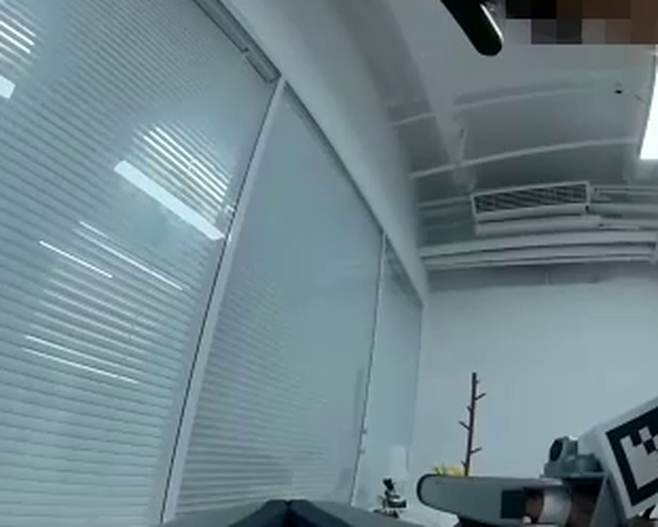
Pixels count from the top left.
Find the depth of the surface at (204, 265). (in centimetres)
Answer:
76.6 centimetres
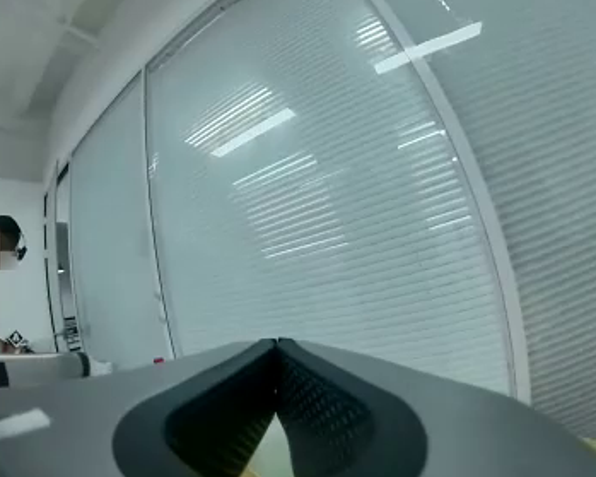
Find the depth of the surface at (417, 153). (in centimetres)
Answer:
56.6 centimetres
